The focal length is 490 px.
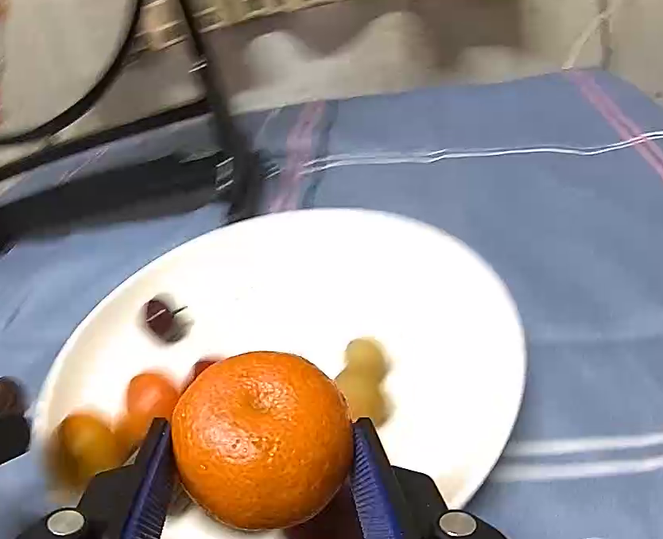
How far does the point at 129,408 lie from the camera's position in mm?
212

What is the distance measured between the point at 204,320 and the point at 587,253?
26.0 cm

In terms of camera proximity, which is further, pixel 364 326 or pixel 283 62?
pixel 283 62

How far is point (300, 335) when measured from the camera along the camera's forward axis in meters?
0.285

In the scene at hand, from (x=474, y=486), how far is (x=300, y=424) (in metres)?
0.094

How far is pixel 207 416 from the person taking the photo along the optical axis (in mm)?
105

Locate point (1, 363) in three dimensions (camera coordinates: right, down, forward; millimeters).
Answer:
(-260, 72, 320)

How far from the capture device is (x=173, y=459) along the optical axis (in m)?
0.106

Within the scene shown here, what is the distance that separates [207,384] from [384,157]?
1.262 ft

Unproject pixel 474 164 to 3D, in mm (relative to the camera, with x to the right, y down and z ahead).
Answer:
(128, -93, 418)

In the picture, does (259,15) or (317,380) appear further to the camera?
(259,15)

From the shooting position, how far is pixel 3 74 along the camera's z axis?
1.157 feet

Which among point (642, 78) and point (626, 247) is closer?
point (626, 247)

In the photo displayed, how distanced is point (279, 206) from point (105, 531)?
14.56 inches

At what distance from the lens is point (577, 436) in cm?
20.2

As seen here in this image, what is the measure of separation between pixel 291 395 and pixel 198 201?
39.4cm

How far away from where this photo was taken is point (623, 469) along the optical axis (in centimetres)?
18.2

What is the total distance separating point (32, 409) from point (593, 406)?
0.338 meters

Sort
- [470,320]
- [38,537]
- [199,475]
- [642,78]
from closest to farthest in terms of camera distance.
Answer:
1. [38,537]
2. [199,475]
3. [470,320]
4. [642,78]

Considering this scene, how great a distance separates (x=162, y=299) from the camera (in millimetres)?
294

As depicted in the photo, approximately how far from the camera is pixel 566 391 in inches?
8.81

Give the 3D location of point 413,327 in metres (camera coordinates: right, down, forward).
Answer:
(0.047, 0.032, 0.273)

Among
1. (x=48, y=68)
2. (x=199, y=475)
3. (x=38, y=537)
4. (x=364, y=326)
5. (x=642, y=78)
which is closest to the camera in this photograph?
(x=38, y=537)
